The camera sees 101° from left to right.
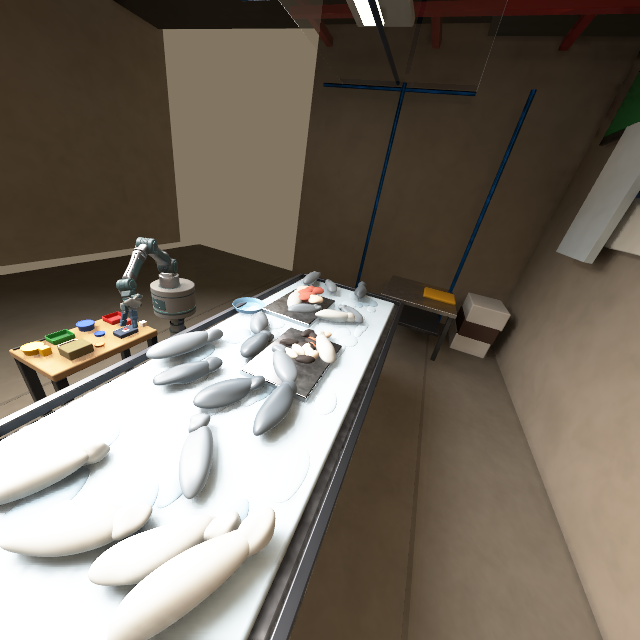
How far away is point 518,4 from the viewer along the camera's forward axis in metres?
2.494

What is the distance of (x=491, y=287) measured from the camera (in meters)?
4.413

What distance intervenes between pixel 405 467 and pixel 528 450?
4.480 feet

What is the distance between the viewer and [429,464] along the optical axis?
7.269 ft

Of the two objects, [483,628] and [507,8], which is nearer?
[483,628]

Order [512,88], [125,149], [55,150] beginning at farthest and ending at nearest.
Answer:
[125,149] → [55,150] → [512,88]

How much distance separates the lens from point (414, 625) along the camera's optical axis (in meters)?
1.358

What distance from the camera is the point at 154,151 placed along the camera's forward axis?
5.734 m

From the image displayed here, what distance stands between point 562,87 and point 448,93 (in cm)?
135.5

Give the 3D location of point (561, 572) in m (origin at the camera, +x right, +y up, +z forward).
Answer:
(1.550, -1.621, 1.672)

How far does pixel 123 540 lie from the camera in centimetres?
70.9

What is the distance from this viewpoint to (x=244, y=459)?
1.033 metres

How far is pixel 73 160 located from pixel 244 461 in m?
6.309

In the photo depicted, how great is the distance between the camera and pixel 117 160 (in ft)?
16.910

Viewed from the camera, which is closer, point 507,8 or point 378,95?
point 507,8

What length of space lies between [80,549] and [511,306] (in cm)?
510.6

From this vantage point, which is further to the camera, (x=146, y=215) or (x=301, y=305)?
(x=146, y=215)

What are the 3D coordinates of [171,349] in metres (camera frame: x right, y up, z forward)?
(-0.809, -0.161, 1.420)

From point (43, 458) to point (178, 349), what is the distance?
67.2 centimetres

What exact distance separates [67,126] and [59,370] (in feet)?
17.705

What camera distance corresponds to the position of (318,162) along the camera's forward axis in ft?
15.536

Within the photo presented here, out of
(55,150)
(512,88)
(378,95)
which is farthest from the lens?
(55,150)

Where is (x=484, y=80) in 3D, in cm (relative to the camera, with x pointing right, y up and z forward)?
(223.5, 325.4, 354.0)
